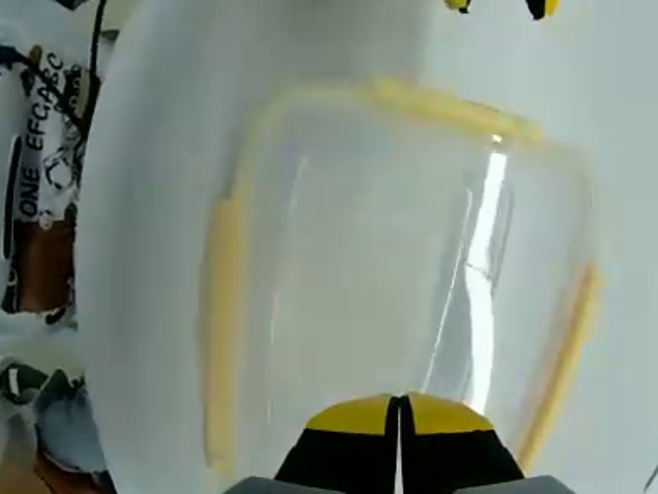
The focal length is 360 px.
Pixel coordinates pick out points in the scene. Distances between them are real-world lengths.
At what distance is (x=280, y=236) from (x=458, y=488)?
151mm

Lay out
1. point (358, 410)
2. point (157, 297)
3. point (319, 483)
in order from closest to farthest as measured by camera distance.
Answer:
point (319, 483), point (358, 410), point (157, 297)

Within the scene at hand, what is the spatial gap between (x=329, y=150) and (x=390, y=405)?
5.07 inches

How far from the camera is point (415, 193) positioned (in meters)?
0.181

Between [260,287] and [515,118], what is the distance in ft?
0.560

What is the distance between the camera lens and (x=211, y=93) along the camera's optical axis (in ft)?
0.590

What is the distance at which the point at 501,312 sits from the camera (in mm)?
187

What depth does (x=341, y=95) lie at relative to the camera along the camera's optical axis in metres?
0.176

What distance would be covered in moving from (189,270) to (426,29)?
19.0 cm

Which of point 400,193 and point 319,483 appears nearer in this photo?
point 319,483

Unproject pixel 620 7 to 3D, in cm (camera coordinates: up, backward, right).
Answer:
(18.1, -14.8, 20.1)

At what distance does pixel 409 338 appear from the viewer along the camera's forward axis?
0.192 meters

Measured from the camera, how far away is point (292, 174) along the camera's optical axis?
0.602ft

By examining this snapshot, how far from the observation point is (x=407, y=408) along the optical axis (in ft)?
0.309

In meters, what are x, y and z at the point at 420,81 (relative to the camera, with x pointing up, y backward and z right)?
(0.089, -0.172, 0.046)

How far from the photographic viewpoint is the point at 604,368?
0.188 metres

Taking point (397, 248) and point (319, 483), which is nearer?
point (319, 483)

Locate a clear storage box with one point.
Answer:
(395, 285)
